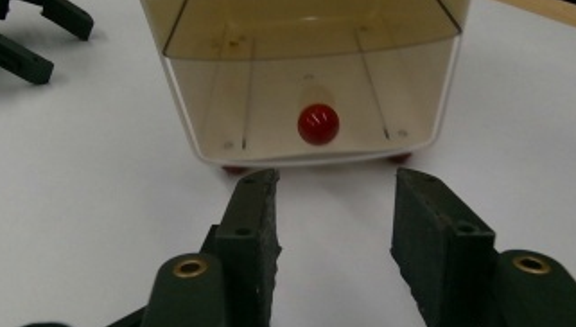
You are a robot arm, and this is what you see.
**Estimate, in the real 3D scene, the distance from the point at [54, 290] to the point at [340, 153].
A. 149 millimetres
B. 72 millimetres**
A

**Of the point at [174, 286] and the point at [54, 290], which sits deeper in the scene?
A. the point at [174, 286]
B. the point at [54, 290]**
B

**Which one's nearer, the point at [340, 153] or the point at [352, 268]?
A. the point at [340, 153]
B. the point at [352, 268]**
B

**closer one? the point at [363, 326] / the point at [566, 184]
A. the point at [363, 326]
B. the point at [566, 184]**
A

